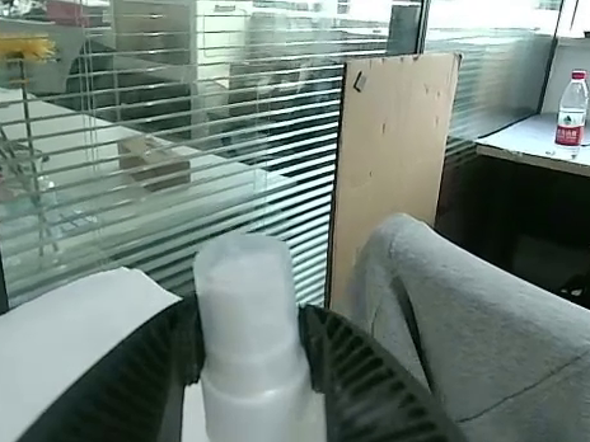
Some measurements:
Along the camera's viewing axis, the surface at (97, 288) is 70.8 centimetres out.
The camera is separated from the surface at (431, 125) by 132.0 centimetres.
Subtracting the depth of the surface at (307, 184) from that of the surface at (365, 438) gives -103.2 centimetres.
